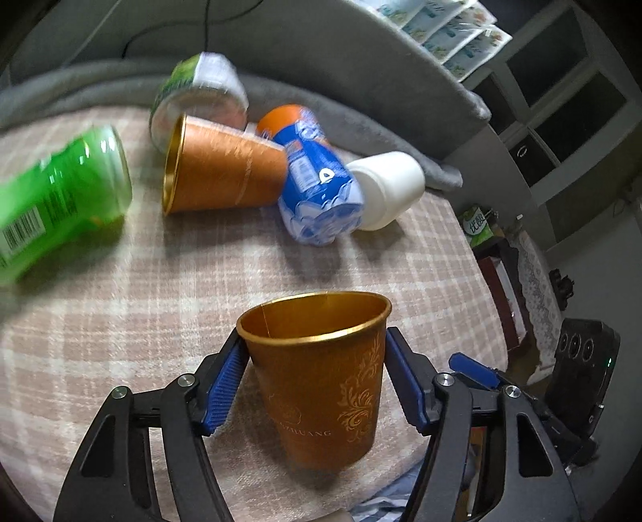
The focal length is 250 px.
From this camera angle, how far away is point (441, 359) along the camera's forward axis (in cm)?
23.8

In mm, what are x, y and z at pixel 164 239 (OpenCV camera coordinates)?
(-110, -20, 155)

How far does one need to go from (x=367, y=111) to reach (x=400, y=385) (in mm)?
379

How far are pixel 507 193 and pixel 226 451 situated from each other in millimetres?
925

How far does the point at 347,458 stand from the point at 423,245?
29.0 centimetres

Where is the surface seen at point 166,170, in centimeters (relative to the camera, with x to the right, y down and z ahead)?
(-12.2, -7.9, 16.4)

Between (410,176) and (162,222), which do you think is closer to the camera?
(162,222)

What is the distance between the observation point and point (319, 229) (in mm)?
184

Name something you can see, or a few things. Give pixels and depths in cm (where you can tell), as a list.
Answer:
- checked blanket [161,289]: 13.9 cm
- gold-lined orange paper cup [321,386]: 8.5 cm
- blue-and-orange bottle [317,189]: 16.9 cm
- green can [60,205]
- green-white tub [201,96]: 13.3 cm
- white cup [385,189]: 20.7 cm

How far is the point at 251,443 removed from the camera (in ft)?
0.399

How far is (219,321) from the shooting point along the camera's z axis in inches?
5.95

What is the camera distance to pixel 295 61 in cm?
23.1

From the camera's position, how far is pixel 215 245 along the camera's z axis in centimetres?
17.4

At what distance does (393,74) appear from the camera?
0.265 metres

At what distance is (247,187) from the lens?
16.2cm

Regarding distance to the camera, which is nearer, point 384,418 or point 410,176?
point 384,418

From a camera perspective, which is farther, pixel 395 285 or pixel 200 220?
pixel 395 285

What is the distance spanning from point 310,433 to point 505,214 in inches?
40.32
